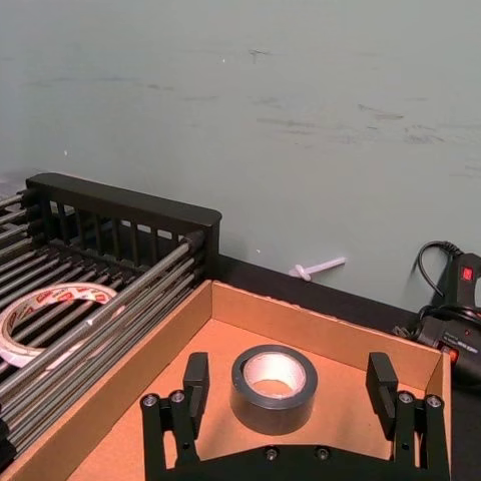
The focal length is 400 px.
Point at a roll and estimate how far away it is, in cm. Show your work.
Position in the image: (274, 376)
Opposite edges: (272, 434), (275, 345)
Size in the image = √((275 - 272)² + (434 - 345)²) = 89 px
Real size ≈ 6.2 cm
Distance = focal length · real size / size in the image = 400 · 6.2 / 89 = 27.9 cm
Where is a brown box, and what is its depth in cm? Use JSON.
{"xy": [95, 443], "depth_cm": 24.2}
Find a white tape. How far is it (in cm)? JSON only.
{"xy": [17, 355], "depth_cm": 27.6}
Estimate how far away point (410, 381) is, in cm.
30.6
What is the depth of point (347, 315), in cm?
39.0
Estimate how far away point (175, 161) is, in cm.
45.4
